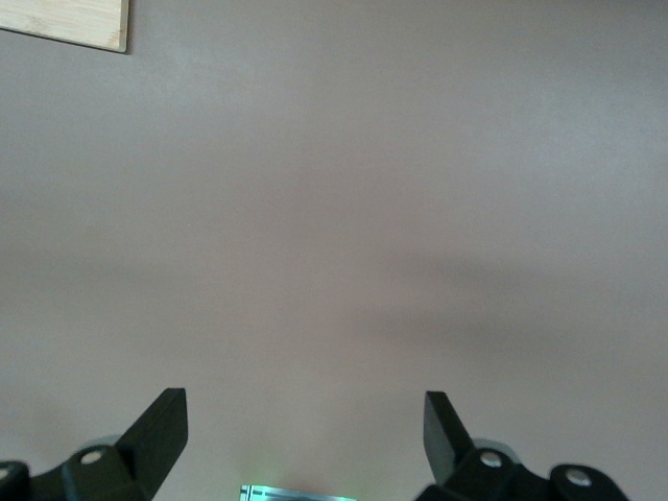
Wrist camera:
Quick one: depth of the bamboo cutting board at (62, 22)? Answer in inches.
18.8 inches.
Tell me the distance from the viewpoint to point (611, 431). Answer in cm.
63.2 centimeters.
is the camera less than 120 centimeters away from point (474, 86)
Yes.
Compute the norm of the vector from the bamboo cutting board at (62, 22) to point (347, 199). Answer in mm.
404 millimeters.
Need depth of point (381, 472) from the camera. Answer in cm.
65.2 centimeters.
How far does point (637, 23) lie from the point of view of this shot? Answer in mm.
492 millimeters.
